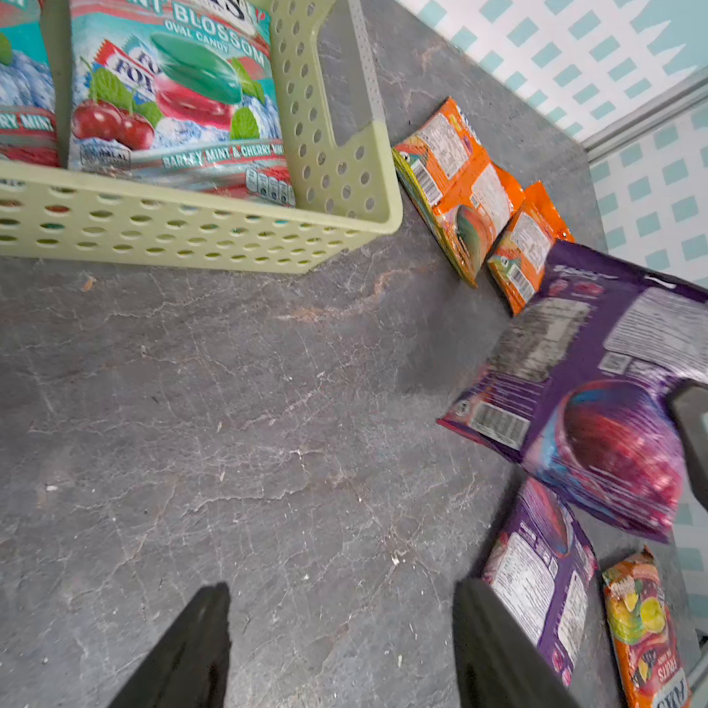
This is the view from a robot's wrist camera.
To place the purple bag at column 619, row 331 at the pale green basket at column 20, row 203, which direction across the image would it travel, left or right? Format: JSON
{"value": "left"}

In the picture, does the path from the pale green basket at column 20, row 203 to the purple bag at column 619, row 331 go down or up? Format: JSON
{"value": "down"}

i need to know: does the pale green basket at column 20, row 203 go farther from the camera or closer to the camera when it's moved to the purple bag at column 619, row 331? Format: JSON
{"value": "farther"}

